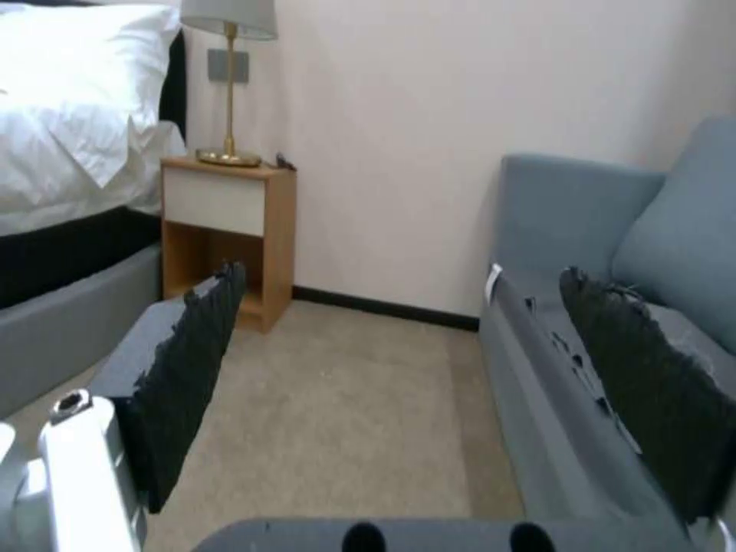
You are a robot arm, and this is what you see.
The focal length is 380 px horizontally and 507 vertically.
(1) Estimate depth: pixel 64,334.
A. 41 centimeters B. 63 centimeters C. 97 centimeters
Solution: C
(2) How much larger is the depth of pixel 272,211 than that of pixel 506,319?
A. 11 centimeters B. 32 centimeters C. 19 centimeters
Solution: B
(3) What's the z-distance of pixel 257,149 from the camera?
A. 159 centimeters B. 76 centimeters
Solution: A
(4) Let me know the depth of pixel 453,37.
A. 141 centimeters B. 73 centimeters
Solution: A
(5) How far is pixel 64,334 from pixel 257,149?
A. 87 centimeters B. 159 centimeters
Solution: A
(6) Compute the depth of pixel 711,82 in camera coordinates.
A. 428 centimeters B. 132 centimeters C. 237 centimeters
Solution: B
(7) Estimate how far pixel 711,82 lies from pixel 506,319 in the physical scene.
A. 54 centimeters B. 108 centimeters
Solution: B
